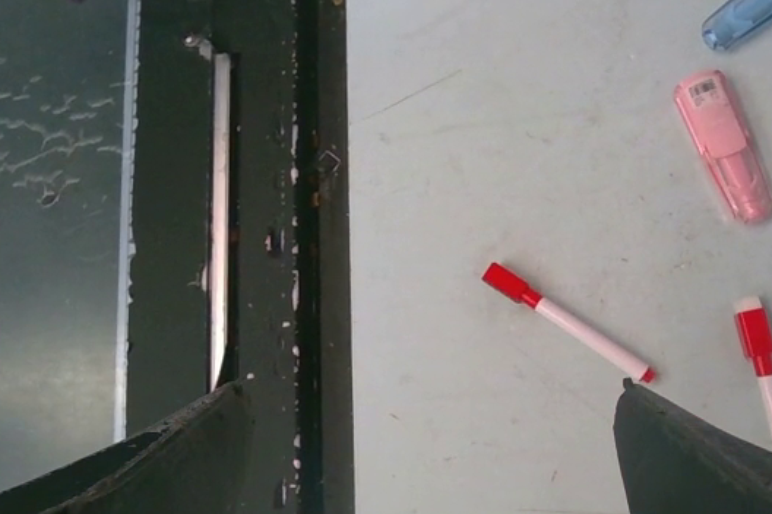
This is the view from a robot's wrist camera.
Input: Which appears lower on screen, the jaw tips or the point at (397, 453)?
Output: the point at (397, 453)
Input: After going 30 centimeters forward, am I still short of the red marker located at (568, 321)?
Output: no
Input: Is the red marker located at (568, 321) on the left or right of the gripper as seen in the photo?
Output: right
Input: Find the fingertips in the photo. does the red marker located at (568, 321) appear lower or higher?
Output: higher
